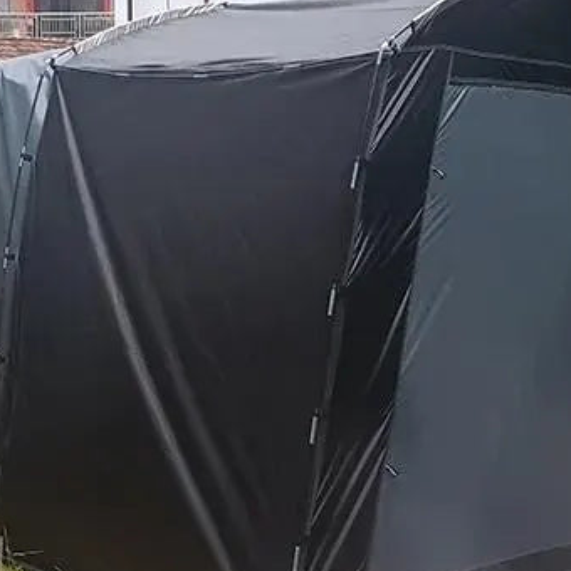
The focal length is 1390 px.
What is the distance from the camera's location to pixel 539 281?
4951 mm

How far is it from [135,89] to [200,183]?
510mm

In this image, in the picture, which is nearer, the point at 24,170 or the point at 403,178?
the point at 403,178

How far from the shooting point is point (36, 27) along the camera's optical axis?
139ft

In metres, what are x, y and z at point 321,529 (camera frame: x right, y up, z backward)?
(0.11, -0.73, -4.17)

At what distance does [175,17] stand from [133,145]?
0.80 meters

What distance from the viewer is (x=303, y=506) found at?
4129mm

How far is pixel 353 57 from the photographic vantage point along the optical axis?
4176mm

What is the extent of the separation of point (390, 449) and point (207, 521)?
62cm

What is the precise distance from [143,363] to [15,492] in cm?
83

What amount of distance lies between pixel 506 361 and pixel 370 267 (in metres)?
0.91

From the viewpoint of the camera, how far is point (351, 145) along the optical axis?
414 centimetres

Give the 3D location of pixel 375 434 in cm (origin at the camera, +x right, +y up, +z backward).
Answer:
(28, -46, -432)

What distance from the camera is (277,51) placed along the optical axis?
4.48m

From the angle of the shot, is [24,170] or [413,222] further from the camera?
[24,170]

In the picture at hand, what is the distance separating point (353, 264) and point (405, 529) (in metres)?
0.96

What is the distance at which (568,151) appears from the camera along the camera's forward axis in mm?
5008

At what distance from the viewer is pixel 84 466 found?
4806 mm

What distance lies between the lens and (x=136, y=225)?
4.72 meters

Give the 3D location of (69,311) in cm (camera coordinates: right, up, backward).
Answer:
(-77, -9, -491)
